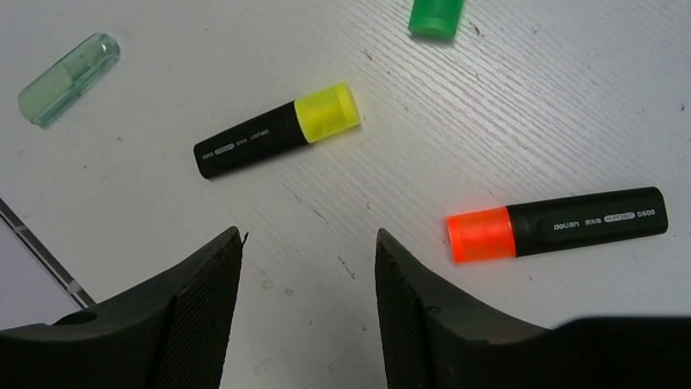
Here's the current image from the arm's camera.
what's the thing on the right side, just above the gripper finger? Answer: it's a black highlighter with an orange-red cap.
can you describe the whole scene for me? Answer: a few highlighters are spread out on a light, scuffed surface, one with a yellow cap and one with an orange-red cap, both with black bodies. there's also a pale green see-through item at the upper left and part of a bright green object at the top edge. two black gripper fingers reach in from the bottom.
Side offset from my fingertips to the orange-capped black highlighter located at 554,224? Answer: About 4.8 inches to the right.
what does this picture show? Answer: a black gripper over a light tabletop with some highlighters and a pale green translucent item scattered on it.
